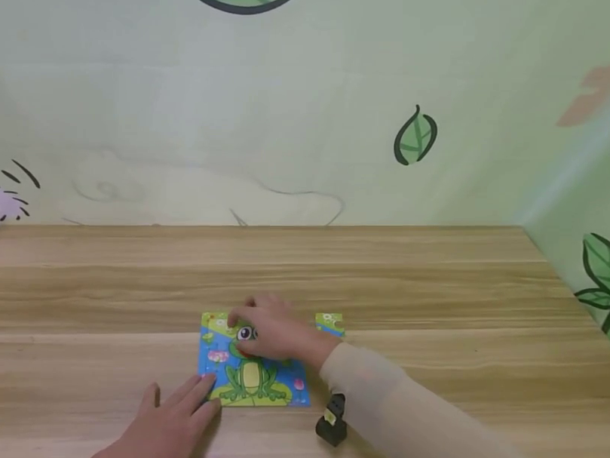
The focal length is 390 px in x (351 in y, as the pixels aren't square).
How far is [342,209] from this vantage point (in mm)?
733

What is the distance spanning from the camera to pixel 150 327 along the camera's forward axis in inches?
22.10

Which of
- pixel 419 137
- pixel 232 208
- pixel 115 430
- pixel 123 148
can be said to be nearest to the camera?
pixel 115 430

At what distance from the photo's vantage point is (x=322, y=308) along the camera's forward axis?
0.641m

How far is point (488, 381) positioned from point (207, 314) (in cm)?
40.1

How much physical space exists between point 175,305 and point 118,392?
0.507 feet

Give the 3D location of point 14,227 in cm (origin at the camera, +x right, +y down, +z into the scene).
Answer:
(-53.9, -0.1, 65.2)

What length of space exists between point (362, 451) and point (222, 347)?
221 millimetres

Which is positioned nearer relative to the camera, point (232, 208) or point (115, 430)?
point (115, 430)

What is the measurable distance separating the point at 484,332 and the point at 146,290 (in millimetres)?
529

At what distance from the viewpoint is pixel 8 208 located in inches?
24.62

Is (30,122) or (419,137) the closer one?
(30,122)

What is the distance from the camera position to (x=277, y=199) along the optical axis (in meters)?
0.693

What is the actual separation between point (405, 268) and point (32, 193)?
66.5 centimetres

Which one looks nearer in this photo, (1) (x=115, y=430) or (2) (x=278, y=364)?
(1) (x=115, y=430)

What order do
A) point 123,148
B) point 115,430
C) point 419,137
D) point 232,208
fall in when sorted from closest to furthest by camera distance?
point 115,430
point 123,148
point 419,137
point 232,208

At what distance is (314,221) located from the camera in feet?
2.471

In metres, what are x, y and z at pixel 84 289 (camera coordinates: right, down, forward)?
(-0.355, 0.110, 0.586)

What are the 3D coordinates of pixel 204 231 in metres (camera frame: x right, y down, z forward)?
(-0.188, 0.007, 0.710)

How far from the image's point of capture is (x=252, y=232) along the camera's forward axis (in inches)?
28.66

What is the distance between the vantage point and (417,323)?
653mm

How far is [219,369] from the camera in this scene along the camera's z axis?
531mm

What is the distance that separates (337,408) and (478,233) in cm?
51.8
